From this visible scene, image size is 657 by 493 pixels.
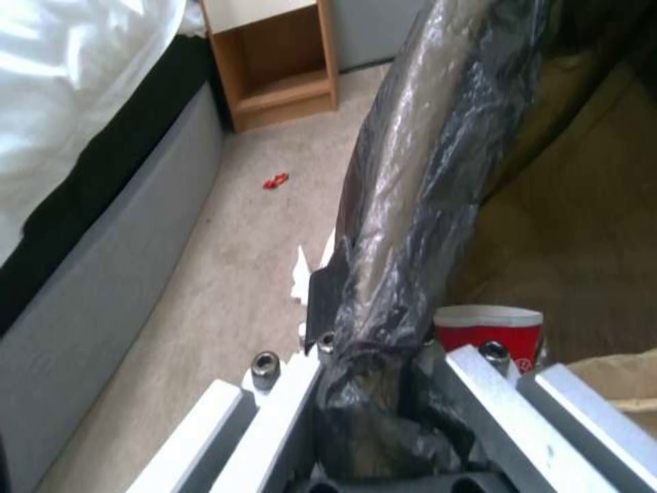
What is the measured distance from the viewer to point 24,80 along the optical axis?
48.0 cm

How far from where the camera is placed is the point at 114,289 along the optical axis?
0.659 metres

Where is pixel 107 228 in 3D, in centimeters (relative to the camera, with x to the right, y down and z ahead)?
(-43.2, -3.0, 65.0)

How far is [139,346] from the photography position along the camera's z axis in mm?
686

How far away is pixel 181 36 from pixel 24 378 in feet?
2.441

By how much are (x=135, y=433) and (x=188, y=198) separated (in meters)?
0.468

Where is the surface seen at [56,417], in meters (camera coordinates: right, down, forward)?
(-0.459, 0.215, 0.560)

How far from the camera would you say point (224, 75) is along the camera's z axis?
1173 mm

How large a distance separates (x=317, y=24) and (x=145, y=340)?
1.082m

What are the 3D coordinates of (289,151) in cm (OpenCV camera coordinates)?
(-12.4, -23.6, 108.9)

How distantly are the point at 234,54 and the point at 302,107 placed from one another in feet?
0.984

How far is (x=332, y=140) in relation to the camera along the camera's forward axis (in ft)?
3.532

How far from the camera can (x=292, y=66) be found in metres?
1.398

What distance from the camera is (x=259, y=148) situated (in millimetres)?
1159

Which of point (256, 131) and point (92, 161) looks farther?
point (256, 131)

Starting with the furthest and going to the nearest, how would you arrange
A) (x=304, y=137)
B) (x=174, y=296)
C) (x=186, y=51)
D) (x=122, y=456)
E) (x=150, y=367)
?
(x=304, y=137) > (x=186, y=51) > (x=174, y=296) > (x=150, y=367) > (x=122, y=456)

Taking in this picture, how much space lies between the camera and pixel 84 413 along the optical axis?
1.977ft

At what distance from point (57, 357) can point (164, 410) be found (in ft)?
0.622

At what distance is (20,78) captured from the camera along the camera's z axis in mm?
475

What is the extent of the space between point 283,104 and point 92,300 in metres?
0.842

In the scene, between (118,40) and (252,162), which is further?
(252,162)

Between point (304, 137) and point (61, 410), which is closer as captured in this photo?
point (61, 410)

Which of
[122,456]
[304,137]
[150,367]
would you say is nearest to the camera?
[122,456]
